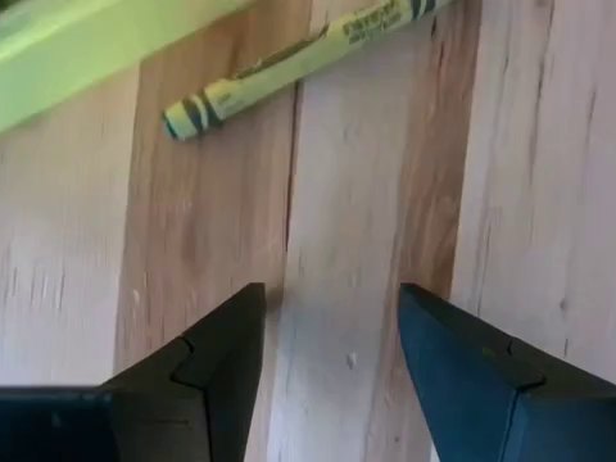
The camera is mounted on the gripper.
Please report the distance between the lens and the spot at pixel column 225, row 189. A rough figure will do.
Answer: approx. 11 cm
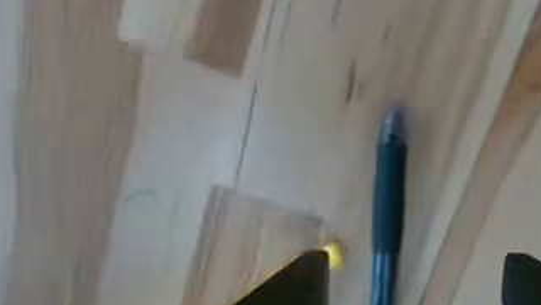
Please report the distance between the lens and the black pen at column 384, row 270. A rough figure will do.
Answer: approx. 20 cm
